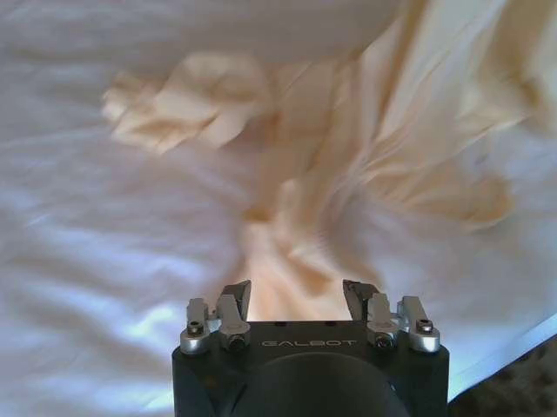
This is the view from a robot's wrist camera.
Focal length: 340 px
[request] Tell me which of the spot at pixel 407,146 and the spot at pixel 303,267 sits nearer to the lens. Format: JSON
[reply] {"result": "spot at pixel 303,267"}
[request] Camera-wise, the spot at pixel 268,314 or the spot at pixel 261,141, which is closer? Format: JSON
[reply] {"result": "spot at pixel 268,314"}
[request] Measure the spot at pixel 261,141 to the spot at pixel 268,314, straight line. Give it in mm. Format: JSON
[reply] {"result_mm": 190}
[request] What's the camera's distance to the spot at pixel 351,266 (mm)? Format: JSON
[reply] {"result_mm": 314}
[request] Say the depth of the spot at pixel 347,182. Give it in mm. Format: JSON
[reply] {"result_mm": 352}
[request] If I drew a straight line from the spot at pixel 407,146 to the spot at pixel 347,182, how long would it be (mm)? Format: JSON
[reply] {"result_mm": 82}
